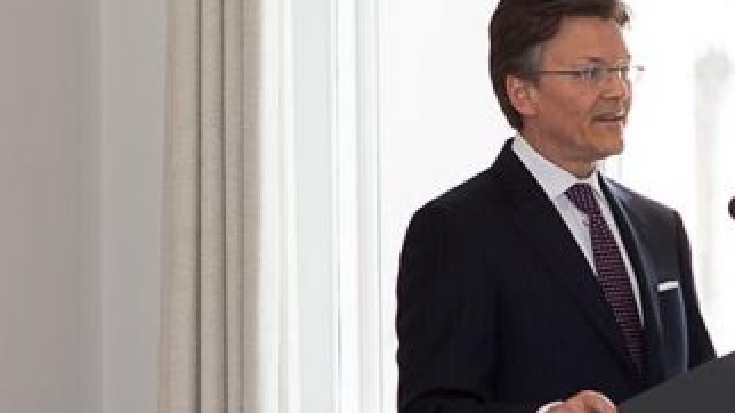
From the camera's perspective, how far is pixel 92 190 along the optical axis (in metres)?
6.08

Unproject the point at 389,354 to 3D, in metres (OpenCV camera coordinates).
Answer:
(0.05, 0.35, 5.84)

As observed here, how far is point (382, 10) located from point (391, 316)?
0.74m

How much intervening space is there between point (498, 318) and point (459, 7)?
2509 mm

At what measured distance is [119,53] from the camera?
6087 millimetres

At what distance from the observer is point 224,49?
5714 millimetres

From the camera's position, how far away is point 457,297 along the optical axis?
3404mm

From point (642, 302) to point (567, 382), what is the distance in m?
0.19

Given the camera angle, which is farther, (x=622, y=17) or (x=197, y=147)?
(x=197, y=147)

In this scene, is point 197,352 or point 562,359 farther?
point 197,352

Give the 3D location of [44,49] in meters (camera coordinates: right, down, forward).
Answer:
(-0.78, -0.38, 5.95)

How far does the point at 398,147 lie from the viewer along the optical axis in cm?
588

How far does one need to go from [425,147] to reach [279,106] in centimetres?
40

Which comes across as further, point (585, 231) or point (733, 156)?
point (733, 156)

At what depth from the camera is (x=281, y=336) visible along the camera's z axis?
5.60 m

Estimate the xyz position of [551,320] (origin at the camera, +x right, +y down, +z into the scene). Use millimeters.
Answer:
(256, 159, 3397)

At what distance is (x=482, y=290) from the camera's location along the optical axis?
3404 mm

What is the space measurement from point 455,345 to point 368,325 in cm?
248

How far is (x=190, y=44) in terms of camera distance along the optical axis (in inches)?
226

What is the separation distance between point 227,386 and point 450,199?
219cm

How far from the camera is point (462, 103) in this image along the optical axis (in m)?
5.85
